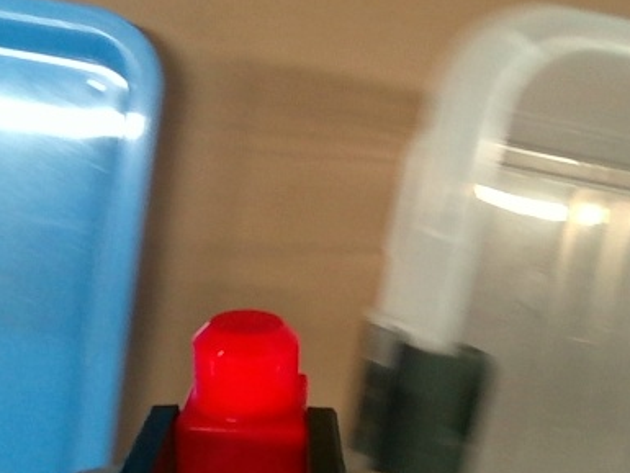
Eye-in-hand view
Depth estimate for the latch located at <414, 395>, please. ~191mm.
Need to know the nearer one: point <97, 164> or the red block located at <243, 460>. The red block located at <243, 460>.
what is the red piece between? it's between the dark jaws of the gripper.
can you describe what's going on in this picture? a gripper at the bottom of the view is holding a shiny red piece above a brown surface. there's a blue tray-like thing on the left and a blurry clear plastic container with a dark latch on the right.
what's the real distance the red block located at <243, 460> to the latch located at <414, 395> ~65mm.
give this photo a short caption gripper holding a red piece over a brown surface
